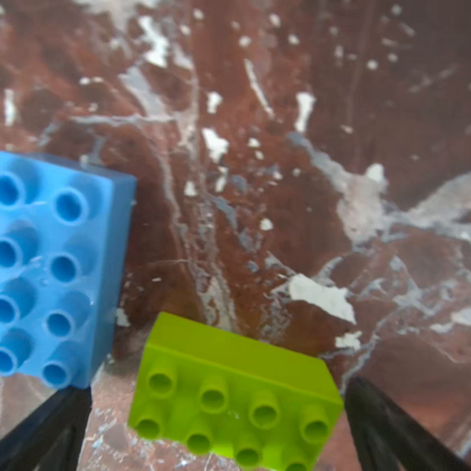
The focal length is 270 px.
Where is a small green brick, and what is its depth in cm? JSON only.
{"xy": [230, 395], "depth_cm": 8.1}
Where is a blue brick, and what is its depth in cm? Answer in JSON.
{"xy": [61, 207], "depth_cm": 7.0}
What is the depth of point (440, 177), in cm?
8.3
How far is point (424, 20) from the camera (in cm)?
7.3
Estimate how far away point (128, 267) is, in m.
0.10
